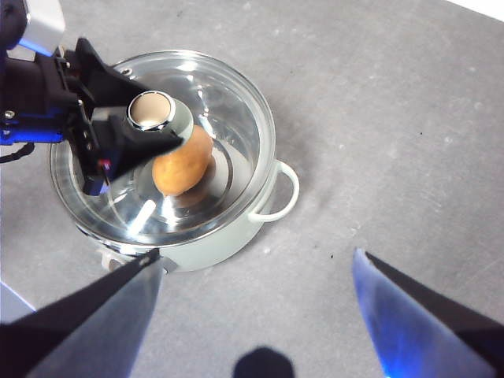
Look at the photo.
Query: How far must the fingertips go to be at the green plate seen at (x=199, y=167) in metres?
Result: not in the image
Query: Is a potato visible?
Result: yes
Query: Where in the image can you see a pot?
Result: (x=237, y=237)
